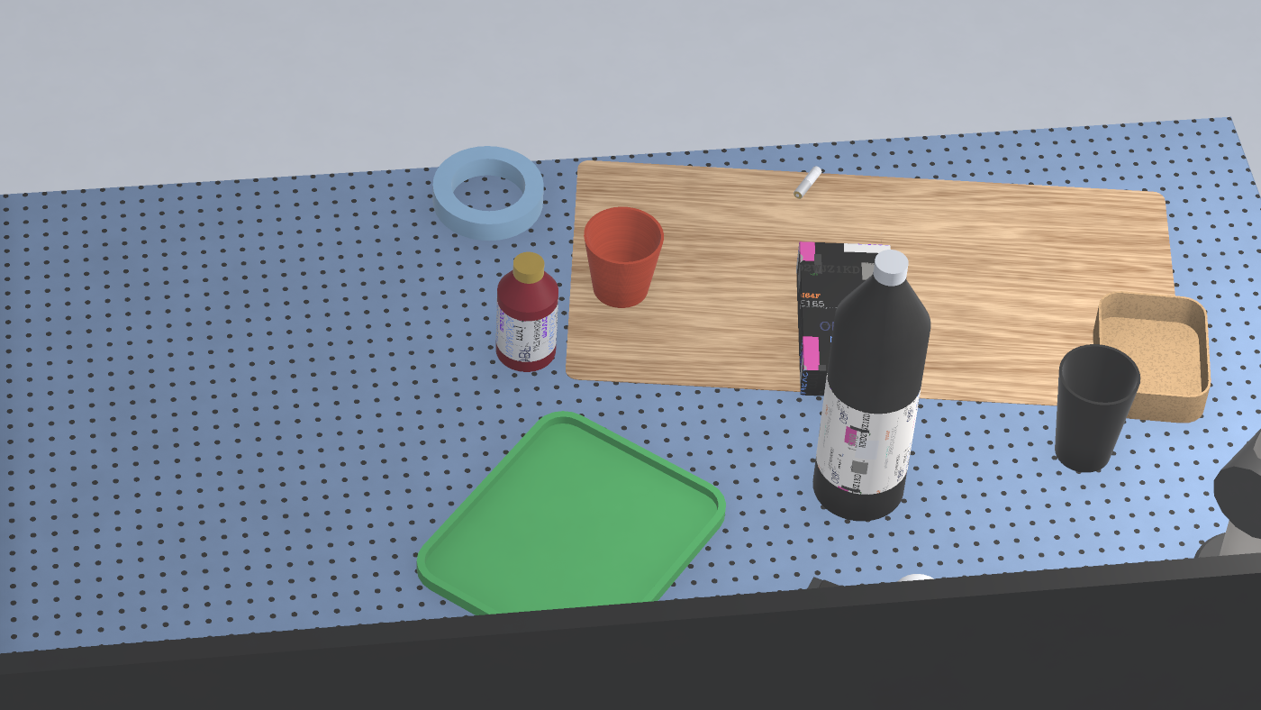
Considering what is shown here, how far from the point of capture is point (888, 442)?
3.124 metres

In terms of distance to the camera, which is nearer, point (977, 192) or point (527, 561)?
point (527, 561)

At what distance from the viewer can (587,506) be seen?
3.197 m

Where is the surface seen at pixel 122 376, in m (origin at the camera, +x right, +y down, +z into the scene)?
(-0.495, 0.021, 3.285)

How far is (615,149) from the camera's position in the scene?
4.700 m

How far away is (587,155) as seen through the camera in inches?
184.62

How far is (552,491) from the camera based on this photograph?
10.523 feet

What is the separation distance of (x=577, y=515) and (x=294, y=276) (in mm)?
418

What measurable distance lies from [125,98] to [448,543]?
1.739 meters

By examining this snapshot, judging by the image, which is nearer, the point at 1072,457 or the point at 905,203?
the point at 1072,457

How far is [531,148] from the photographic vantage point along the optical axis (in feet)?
15.400

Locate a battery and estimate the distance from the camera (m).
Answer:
(807,182), 3.494 m

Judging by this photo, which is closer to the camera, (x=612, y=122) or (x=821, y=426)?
(x=821, y=426)

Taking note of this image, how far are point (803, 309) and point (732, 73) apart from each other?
152.6 cm

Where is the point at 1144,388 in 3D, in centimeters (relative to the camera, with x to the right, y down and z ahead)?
(50.8, 3.3, 333.0)

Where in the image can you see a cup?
(1093, 405)

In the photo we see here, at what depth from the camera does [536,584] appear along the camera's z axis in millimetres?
3131

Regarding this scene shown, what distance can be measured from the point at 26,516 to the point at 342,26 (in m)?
1.802

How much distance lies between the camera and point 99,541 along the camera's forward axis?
314.5cm
